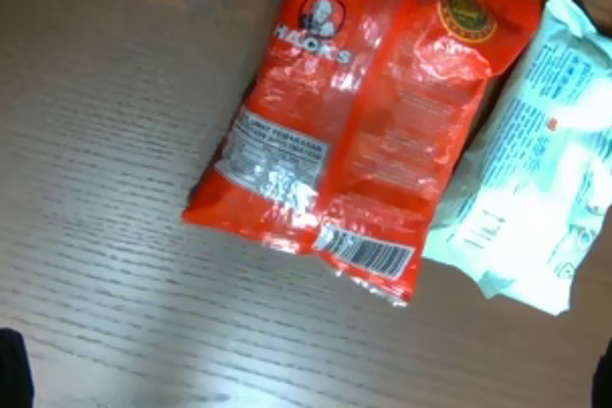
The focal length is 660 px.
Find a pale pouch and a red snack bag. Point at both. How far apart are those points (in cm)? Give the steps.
Pale pouch: pixel (588, 116), depth ≈ 28.3 cm
Red snack bag: pixel (409, 21), depth ≈ 26.0 cm
Difference across the image ≈ 9.0 cm
Depth difference = 28.3 − 26.0 = 2.3 cm
Total distance = √(difference across the image² + depth difference²) = √(9.0² + 2.3²) = 9.3 cm
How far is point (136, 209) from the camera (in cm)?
30.5
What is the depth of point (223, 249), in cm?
31.2
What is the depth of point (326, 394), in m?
0.334
